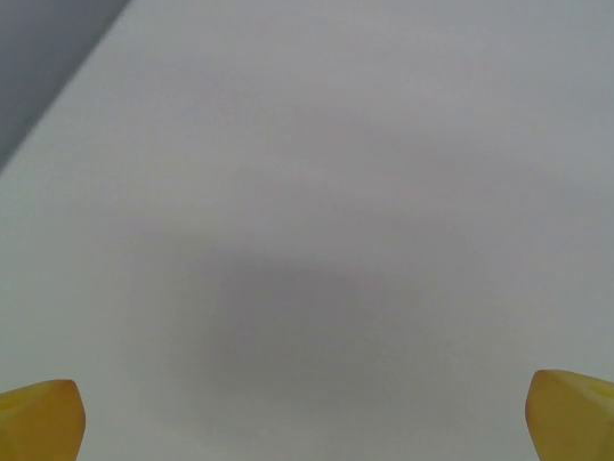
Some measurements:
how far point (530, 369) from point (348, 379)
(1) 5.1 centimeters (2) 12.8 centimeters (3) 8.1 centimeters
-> (3) 8.1 centimeters
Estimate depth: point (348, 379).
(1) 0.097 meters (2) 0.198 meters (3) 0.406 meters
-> (2) 0.198 meters
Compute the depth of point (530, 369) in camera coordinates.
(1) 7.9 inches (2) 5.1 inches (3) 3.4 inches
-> (1) 7.9 inches
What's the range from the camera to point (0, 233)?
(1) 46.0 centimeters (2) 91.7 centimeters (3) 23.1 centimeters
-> (3) 23.1 centimeters
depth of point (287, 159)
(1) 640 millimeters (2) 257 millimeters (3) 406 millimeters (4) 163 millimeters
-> (2) 257 millimeters
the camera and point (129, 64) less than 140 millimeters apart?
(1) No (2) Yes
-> (1) No
